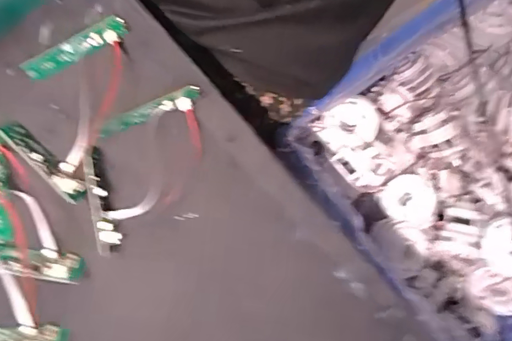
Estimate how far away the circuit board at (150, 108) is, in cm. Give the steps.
Opposite edges: (99, 134), (200, 92)
Real size ≈ 8.4 cm
Size in pixels = sqrt((200 - 99)^2 + (134 - 92)^2) = 109 px
Focal length ≈ 440 px
Distance from the camera = focal length * real size / size in pixels = 440 * 8.4 / 109 = 33.9 cm
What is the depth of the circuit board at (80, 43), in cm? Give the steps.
Opposite edges: (25, 73), (126, 22)
Real size ≈ 9.0 cm
Size in pixels = sqrt((126 - 25)^2 + (73 - 22)^2) = 113 px
Distance from the camera = focal length * real size / size in pixels = 440 * 9.0 / 113 = 35.0 cm
